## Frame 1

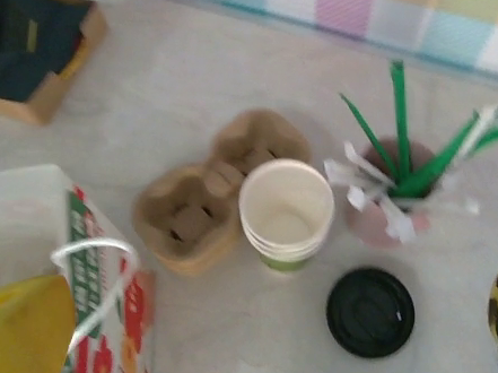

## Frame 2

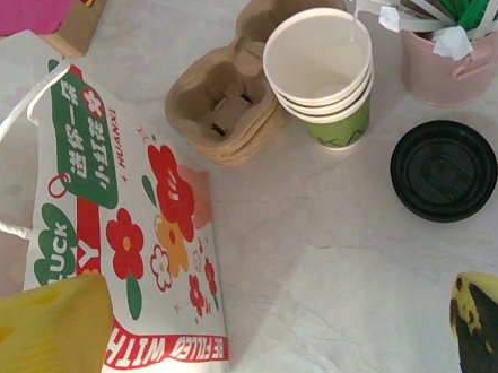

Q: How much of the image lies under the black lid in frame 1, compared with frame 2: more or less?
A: Less.
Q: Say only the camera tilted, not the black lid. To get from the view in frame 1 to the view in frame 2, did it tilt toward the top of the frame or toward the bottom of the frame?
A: Toward the bottom of the frame.
